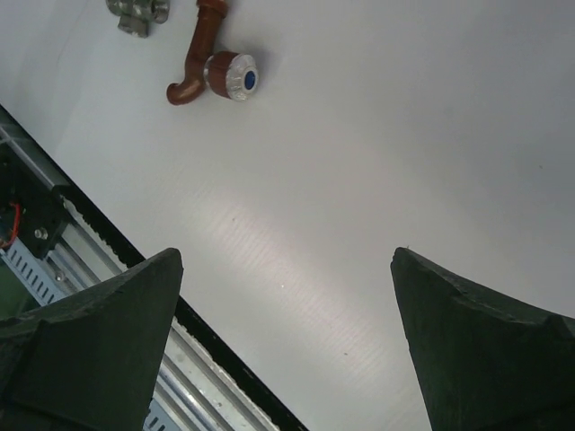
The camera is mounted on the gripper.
Question: If I drew a straight line from pixel (276, 383) to the tap @ (199, 49), how long would it be?
Answer: That's roughly 12.3in.

Question: Tell me how far into the scene pixel (276, 383) sits, measured from the camera.
Answer: Looks like 13.0in.

Question: How far does the camera sit from the tap @ (199, 49)?
Answer: Close to 12.0in.

Question: how about pixel (364, 380), is it farther than 5in from the camera
True or false?
Answer: True.

Question: How far is pixel (131, 146) from pixel (411, 339)?
Answer: Close to 13.1in.

Question: Pixel (74, 48) is less than 7in from camera, true? True or false?
Answer: False.

Question: Pixel (131, 146) closer than pixel (411, 339)? True or false?
Answer: False.

Question: Is the separation between pixel (131, 89) and the camera under 20in? True or false?
Answer: True.

